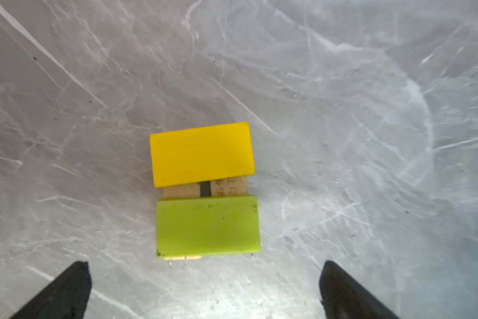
The planar move that aligns the end effector with the yellow block at (202, 154) is 0.0 cm left and 1.7 cm up.
The left/right gap between the gripper fingers and the green block at (207, 229) measures 0.3 cm right.
Projected onto the approach axis, the distance from the fingertips to the yellow block at (202, 154) comes to 6.3 cm.
Looking through the camera, the green block at (207, 229) is about 13.9 cm away.
